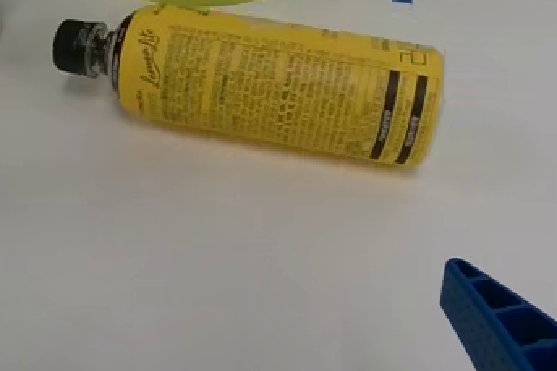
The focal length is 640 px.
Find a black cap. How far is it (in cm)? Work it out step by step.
Location: (72, 42)
Opposite edges: (73, 71), (82, 22)
Size in pixels = √((82 − 73)² + (71 − 22)²) = 50 px
Actual size ≈ 2.8 cm
Depth = focal length × actual size ÷ size in pixels = 640 × 2.8 ÷ 50 = 35.8 cm
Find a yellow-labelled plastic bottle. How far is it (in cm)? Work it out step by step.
Location: (308, 89)
Opposite edges: (54, 48), (438, 110)
Size in pixels = √((438 − 54)² + (110 − 48)²) = 389 px
Actual size ≈ 20.4 cm
Depth = focal length × actual size ÷ size in pixels = 640 × 20.4 ÷ 389 = 33.6 cm
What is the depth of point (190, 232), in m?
0.302
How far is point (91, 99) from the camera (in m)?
0.378
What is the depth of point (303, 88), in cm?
31.3
